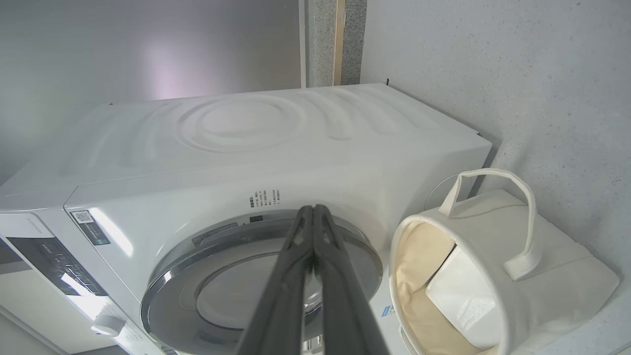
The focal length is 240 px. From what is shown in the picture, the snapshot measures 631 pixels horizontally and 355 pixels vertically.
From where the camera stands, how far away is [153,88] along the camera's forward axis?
3.401 feet

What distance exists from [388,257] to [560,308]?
306mm

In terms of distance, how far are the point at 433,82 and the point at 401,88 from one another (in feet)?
0.42

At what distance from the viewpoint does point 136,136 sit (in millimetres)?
443

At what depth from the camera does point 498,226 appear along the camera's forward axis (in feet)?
1.17

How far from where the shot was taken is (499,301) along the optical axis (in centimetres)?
26.4

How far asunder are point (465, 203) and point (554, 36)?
11.35 inches

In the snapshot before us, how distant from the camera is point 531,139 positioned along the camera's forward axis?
0.40 m

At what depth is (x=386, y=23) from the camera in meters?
0.74

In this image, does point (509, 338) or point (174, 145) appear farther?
point (174, 145)

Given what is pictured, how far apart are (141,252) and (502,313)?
0.49 metres

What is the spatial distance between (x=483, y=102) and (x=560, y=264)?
1.052 ft

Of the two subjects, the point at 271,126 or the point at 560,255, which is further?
the point at 271,126

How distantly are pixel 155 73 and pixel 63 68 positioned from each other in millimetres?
333

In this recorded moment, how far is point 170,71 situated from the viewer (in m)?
1.02

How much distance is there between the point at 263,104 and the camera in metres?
0.59

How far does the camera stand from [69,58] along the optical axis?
35.29 inches

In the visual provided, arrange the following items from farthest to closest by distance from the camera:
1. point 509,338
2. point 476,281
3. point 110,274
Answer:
point 476,281 → point 110,274 → point 509,338

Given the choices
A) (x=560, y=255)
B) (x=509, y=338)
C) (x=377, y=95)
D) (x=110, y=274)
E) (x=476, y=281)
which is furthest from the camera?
(x=377, y=95)

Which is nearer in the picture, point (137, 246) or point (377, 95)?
point (137, 246)

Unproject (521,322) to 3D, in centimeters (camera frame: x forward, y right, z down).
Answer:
(26.3, 23.9, 16.6)

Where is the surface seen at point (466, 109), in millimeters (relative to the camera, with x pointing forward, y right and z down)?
(522, 337, -147)

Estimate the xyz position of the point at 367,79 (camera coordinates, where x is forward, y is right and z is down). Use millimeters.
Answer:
(895, 202, -361)
